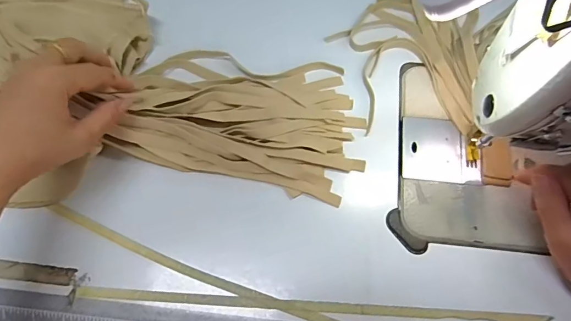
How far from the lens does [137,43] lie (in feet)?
1.352

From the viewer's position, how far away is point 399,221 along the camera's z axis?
1.172 ft

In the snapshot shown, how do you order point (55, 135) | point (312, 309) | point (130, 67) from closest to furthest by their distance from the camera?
1. point (55, 135)
2. point (312, 309)
3. point (130, 67)

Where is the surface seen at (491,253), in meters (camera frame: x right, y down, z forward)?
(0.173, 0.078, 0.339)

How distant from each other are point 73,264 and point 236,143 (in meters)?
0.172

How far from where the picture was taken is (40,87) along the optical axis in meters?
0.279

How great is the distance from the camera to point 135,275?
13.25 inches

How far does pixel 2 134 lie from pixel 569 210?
39.4 centimetres

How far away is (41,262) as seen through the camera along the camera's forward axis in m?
0.344

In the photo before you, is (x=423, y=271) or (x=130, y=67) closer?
(x=423, y=271)

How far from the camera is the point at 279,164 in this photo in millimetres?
362

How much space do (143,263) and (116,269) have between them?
0.023 metres

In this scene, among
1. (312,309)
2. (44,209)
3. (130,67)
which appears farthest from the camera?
(130,67)

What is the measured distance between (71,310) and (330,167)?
249mm

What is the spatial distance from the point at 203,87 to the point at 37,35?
0.169 meters

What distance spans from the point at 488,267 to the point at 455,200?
6.1 centimetres

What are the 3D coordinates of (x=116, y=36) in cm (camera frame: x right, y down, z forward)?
(-16.9, -12.4, 40.6)

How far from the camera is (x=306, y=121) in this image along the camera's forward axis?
14.89 inches

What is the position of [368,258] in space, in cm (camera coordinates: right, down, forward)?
(7.1, 8.3, 34.5)

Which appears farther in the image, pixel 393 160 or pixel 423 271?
pixel 393 160

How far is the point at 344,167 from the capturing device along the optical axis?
14.64 inches

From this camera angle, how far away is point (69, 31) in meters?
0.401
